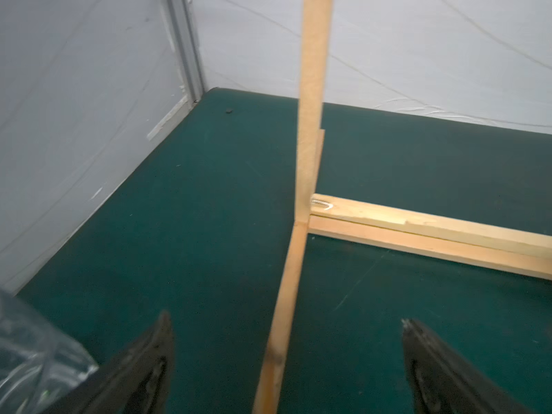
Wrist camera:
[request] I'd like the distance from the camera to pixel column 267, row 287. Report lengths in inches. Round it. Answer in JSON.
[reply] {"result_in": 7}
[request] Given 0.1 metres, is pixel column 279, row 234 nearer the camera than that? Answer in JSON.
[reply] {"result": false}
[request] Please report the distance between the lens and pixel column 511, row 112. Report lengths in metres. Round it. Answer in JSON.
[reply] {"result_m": 0.33}
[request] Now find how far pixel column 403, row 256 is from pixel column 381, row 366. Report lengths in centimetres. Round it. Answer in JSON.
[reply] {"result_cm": 9}
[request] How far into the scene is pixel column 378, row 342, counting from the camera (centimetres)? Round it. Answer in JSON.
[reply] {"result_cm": 16}
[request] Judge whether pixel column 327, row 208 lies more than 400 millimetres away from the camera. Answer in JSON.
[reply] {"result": false}
